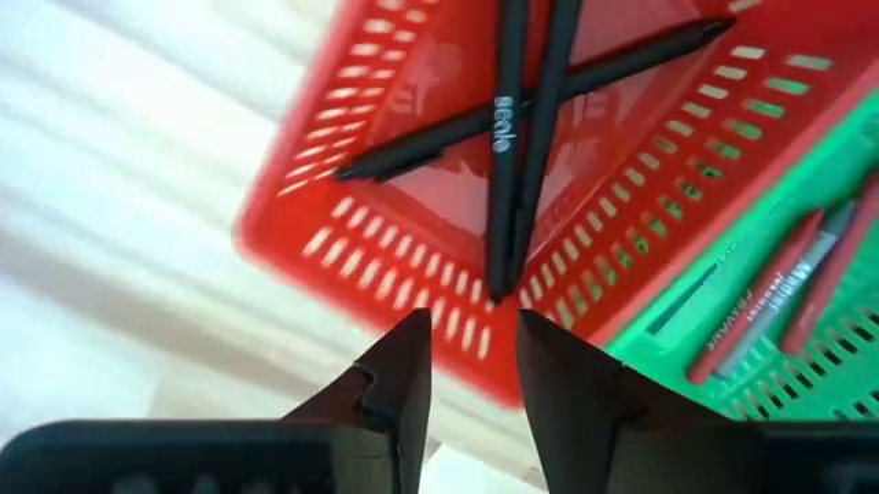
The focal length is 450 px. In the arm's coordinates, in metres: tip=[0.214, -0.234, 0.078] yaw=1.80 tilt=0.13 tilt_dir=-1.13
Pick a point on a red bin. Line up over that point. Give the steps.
Red bin: at (411, 240)
Where the gripper would land: (486, 234)
Offset right in the picture ~ -0.030 m
Offset up in the picture ~ -0.006 m
Picture right, in the arm's axes = (cos(yaw), sin(yaw)) = (cos(1.80), sin(1.80)) = (-0.227, 0.974)
Picture up, in the arm's axes = (-sin(yaw), cos(yaw)) = (-0.974, -0.227)
Move = offset right * picture right + offset up * picture up = -0.030 * (-0.227, 0.974) + (-0.006) * (-0.974, -0.227) = (0.013, -0.028) m
Target = tip + move = (0.214, -0.234) + (0.013, -0.028) = (0.227, -0.262) m
Distance to move = sqrt(0.013**2 + (-0.028)**2) = 0.031 m
Lined up before the move (within 0.02 m)? 0.031 >= 0.02, so no
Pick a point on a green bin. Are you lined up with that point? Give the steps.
Green bin: at (769, 316)
Where the gripper would land: (486, 234)
Offset right in the picture ~ 0.120 m
Offset up in the picture ~ -0.038 m
Picture right, in the arm's axes = (cos(yaw), sin(yaw)) = (cos(1.80), sin(1.80)) = (-0.227, 0.974)
Picture up, in the arm's axes = (-sin(yaw), cos(yaw)) = (-0.974, -0.227)
Move = offset right * picture right + offset up * picture up = 0.120 * (-0.227, 0.974) + (-0.038) * (-0.974, -0.227) = (0.010, 0.126) m
Target = tip + move = (0.214, -0.234) + (0.010, 0.126) = (0.224, -0.108) m
Distance to move = sqrt(0.010**2 + 0.126**2) = 0.126 m
Lined up (within 0.02 m)? 0.126 >= 0.02, so no
